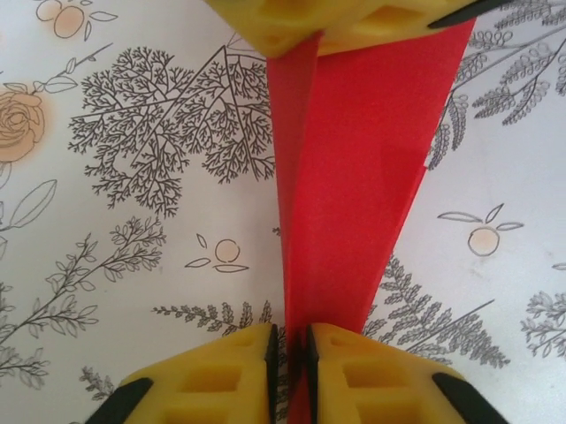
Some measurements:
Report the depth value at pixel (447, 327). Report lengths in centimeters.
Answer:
Pixel (447, 327) sits about 9.4 cm away.
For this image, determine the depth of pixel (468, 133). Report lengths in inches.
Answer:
The depth is 4.0 in.
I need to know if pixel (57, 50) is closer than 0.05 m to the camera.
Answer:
no
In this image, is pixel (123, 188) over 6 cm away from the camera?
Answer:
yes
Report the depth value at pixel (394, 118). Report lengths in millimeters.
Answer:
The depth is 97 mm.
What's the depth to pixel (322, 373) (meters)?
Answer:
About 0.065 m from the camera.
